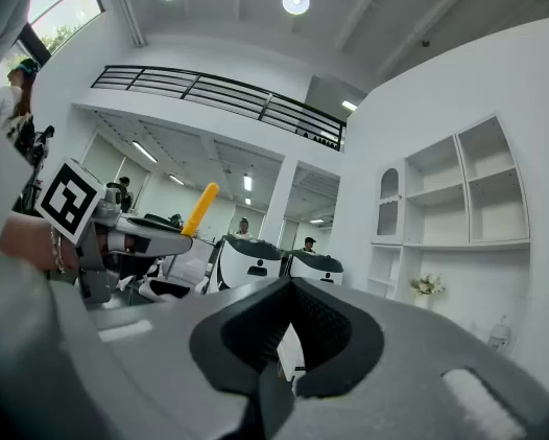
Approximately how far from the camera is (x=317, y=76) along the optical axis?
265.1 cm

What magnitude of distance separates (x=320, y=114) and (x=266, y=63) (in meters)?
1.846

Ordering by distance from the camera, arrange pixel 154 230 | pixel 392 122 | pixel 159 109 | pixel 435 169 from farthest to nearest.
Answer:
pixel 159 109
pixel 392 122
pixel 435 169
pixel 154 230

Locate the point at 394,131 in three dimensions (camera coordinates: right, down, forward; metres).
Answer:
(1.242, -0.912, 1.217)

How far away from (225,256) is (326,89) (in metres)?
4.053

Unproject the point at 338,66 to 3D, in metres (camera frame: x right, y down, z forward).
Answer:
(1.411, -3.541, 2.474)

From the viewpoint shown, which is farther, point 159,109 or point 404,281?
point 159,109

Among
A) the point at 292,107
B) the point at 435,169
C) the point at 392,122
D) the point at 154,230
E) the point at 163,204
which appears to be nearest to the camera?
the point at 154,230

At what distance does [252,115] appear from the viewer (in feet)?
7.550

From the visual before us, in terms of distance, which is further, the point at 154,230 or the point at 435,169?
the point at 435,169

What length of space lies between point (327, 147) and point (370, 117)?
81.8 cm

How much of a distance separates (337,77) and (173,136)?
12.535 feet

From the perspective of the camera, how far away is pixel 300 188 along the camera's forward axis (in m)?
3.857

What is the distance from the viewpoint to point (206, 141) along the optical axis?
2495mm

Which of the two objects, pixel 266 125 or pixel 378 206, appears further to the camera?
pixel 266 125

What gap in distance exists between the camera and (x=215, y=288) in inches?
49.41

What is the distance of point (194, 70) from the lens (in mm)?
2270

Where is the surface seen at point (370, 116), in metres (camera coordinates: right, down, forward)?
(1.331, -1.446, 1.699)

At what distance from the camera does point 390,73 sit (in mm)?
2306

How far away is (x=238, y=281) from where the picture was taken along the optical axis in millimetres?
1220

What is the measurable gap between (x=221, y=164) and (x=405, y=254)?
379.6 cm

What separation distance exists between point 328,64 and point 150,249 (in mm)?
4401

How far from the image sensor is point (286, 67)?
2.622 m
